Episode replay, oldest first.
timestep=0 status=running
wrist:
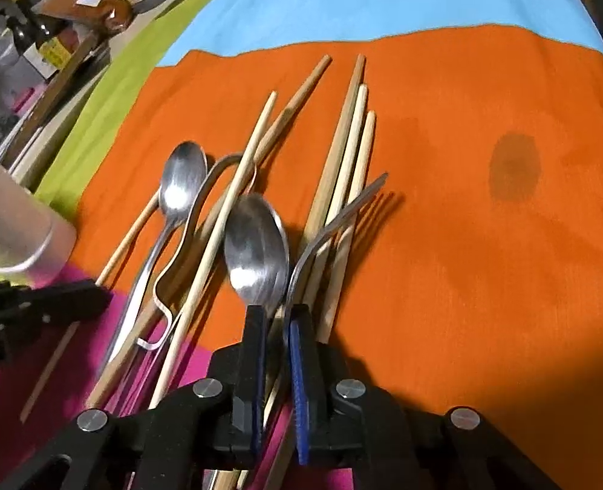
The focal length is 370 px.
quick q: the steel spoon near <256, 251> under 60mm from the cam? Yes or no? No.
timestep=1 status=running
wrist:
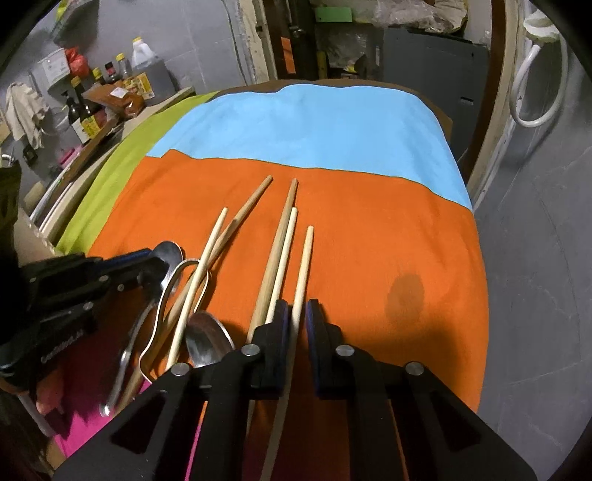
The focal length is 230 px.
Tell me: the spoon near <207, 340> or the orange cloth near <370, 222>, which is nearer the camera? The spoon is nearer the lens.
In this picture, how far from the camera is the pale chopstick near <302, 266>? 132mm from the camera.
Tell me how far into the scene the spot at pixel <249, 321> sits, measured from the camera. Roughly 121mm.
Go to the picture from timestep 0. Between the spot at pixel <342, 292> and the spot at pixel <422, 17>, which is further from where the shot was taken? Looks like the spot at pixel <422, 17>.
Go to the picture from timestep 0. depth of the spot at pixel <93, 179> The spot at pixel <93, 179> sits about 270mm away.
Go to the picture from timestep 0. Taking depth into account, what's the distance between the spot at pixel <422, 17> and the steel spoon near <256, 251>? About 169mm.
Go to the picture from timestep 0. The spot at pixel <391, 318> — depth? Its depth is about 118mm.
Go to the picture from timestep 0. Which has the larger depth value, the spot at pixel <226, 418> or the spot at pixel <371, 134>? The more distant is the spot at pixel <371, 134>.
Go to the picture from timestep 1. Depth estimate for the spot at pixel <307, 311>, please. The spot at pixel <307, 311> sits about 112mm away.
